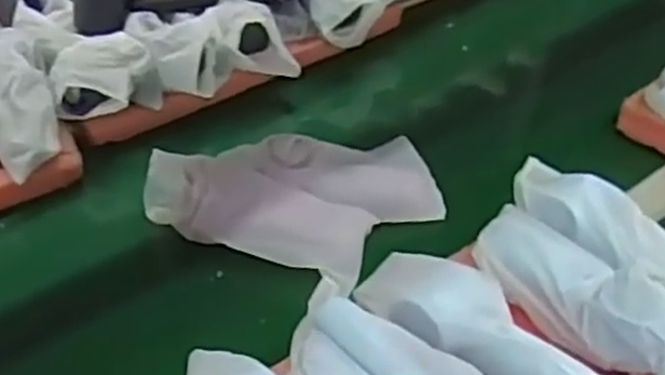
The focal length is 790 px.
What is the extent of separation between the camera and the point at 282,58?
86.8 cm

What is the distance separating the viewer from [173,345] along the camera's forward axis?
596 millimetres

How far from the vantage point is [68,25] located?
33.45 inches

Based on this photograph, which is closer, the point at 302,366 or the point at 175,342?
the point at 302,366

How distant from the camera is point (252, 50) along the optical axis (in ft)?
2.797

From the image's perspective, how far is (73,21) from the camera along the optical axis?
0.851 metres

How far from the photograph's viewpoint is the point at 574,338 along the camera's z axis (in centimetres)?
56.4

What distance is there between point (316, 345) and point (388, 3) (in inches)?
21.11

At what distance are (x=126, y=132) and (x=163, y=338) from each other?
0.277 metres

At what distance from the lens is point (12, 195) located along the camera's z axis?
0.710 metres

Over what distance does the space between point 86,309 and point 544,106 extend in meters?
0.974

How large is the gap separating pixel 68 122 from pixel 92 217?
0.109 meters

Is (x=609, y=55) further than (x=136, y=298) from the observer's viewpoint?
Yes

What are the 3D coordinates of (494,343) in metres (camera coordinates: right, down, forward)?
(0.108, 0.104, 0.526)

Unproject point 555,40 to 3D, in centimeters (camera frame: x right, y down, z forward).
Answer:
(36.6, -23.9, 135.8)

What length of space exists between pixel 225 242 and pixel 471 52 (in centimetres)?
73.6

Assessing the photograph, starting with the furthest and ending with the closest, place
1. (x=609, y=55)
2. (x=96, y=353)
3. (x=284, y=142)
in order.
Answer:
(x=609, y=55)
(x=284, y=142)
(x=96, y=353)

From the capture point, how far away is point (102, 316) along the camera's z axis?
1.982 feet

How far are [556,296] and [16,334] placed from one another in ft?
1.313

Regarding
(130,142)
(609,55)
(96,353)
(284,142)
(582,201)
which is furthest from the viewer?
(609,55)

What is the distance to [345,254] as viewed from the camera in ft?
2.139

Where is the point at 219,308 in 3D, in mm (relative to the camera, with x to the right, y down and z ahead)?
(-91, 97, 626)

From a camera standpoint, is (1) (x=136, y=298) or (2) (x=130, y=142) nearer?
(1) (x=136, y=298)
